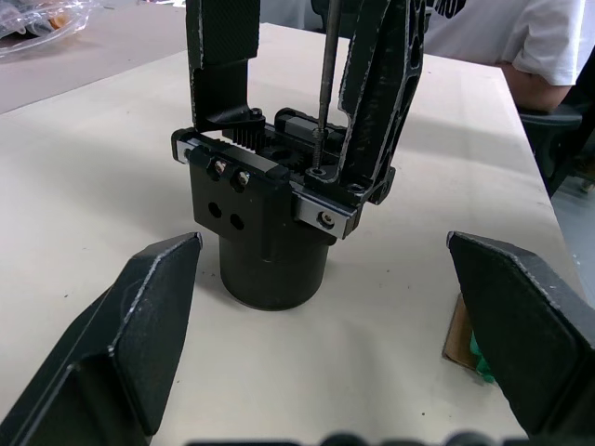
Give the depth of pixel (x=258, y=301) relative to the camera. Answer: 15.1 cm.
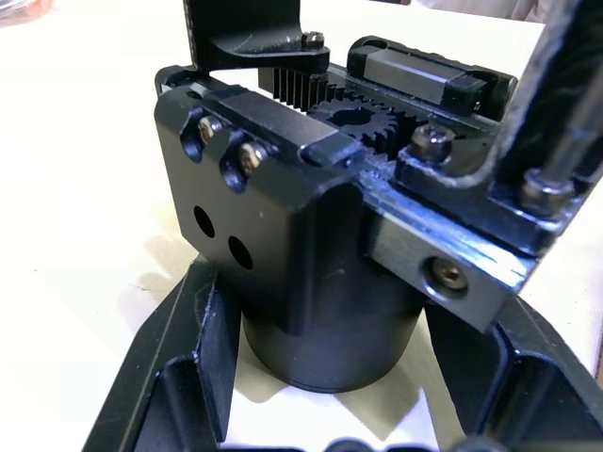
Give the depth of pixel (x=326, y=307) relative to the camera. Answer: 6.1 cm.
